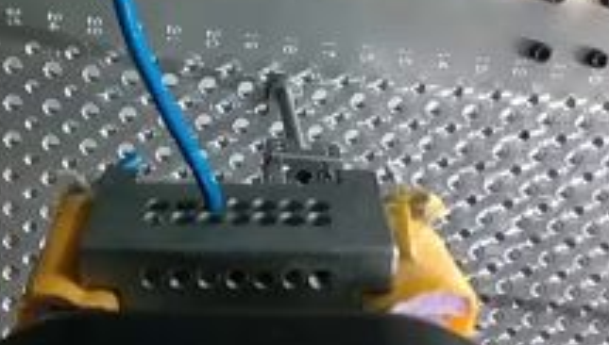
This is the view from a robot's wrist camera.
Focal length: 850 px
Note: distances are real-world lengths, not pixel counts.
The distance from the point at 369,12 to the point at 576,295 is 209 mm.
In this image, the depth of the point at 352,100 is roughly 447 mm.
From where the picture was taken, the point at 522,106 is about 456 mm away.
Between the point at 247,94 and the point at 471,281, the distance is 171 mm.
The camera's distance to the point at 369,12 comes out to 430 mm.
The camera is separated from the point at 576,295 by 505 mm.
